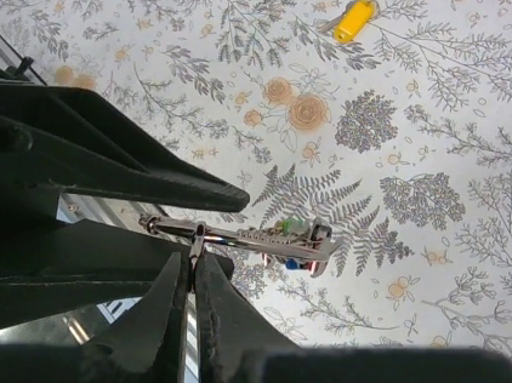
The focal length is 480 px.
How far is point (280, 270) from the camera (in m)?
0.471
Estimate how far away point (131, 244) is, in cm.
17.4
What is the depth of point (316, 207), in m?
0.468
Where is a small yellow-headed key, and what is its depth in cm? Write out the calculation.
Location: (363, 11)
Edges: (337, 40), (371, 0)
Span in pixels = √((371 - 337)² + (40 - 0)²) = 52 px
Real span ≈ 5.1 cm
Depth = focal length · real span / span in pixels = 480 · 5.1 / 52 = 47.1 cm
